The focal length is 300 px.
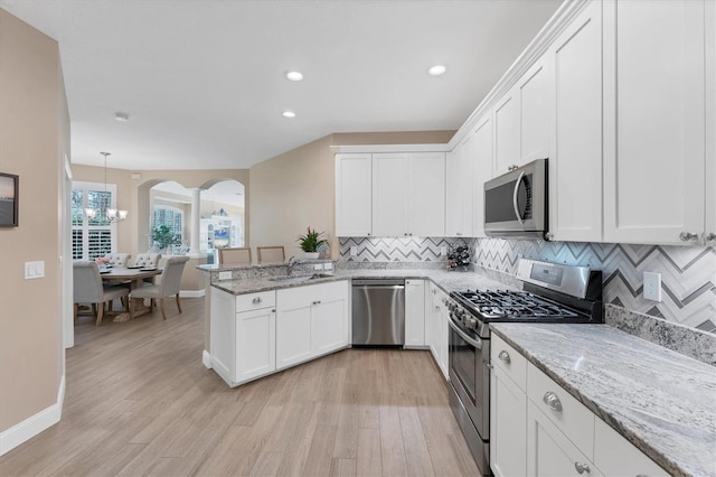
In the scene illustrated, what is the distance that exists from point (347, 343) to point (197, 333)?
2.28m

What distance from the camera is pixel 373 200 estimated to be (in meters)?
3.86

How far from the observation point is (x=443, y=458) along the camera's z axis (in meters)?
1.87

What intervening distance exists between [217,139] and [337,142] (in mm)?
1881

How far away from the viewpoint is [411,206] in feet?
12.5

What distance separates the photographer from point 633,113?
3.72ft

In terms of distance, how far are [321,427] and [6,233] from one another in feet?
8.15

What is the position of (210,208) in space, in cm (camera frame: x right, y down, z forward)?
(-551, -111, 1120)

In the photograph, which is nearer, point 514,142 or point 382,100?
point 514,142

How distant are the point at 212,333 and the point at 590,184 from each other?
3.28 metres

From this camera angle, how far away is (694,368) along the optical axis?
107 centimetres

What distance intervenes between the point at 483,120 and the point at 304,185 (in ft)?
9.10

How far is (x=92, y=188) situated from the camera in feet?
20.1

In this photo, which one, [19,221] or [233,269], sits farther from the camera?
[233,269]

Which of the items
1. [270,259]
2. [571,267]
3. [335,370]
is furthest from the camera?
[270,259]

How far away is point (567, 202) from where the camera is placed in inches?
60.9

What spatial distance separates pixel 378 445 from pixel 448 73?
303 centimetres

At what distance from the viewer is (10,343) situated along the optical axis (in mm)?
1973

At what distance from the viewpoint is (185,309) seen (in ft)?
18.2

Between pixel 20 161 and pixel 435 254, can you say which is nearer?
pixel 20 161

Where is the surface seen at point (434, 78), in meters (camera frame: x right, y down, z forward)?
(0.72, -1.49, 2.80)

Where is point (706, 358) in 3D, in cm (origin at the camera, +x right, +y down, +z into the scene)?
(130, 45, 112)

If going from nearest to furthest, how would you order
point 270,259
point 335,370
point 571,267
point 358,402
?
point 571,267 < point 358,402 < point 335,370 < point 270,259
